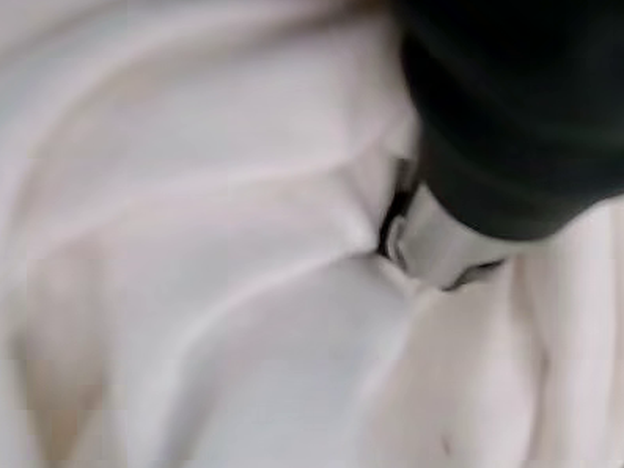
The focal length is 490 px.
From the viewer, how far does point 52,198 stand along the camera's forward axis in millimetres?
90

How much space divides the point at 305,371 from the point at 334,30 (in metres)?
0.06

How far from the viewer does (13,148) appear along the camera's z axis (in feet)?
0.29

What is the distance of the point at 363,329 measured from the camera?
10.2 centimetres

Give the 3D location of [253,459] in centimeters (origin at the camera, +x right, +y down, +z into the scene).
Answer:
(-1.1, 4.3, 9.2)

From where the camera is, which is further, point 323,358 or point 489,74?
point 323,358

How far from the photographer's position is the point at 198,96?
87 mm

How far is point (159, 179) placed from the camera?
88mm

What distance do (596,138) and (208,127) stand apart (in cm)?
6.2

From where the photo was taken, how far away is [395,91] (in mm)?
87

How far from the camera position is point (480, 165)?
0.08 m

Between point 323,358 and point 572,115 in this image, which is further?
point 323,358

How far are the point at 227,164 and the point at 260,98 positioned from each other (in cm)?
1.3

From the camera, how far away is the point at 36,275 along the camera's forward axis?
93 millimetres

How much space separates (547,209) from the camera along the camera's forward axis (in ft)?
0.27

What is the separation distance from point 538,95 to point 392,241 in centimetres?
4.2

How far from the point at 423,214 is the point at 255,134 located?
0.04 m

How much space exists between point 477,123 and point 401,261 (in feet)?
0.12

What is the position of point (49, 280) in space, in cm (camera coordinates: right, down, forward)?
(-4.8, 0.9, 9.4)

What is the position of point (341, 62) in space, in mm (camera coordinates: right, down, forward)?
(5, -30, 87)
